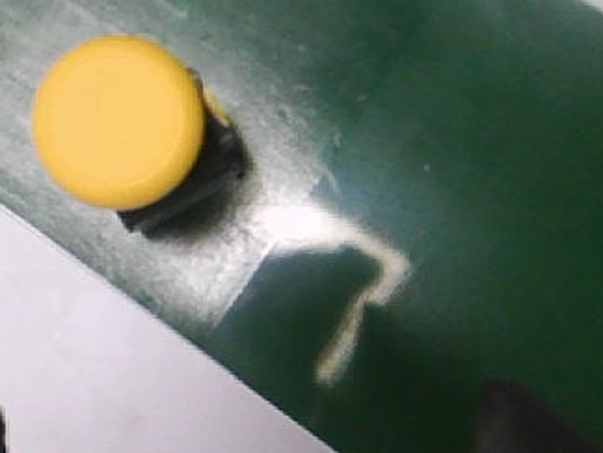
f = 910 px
Quick one: the spot at (315, 362) nearer the lens than the spot at (507, 452)?
No.
Taking depth into account, what's the distance between the spot at (254, 332) and the spot at (213, 409), in centimeters?
I'd say 7.7cm.
Let me know the depth of the spot at (149, 422). In centimeters, please.
Depth: 31.7cm.
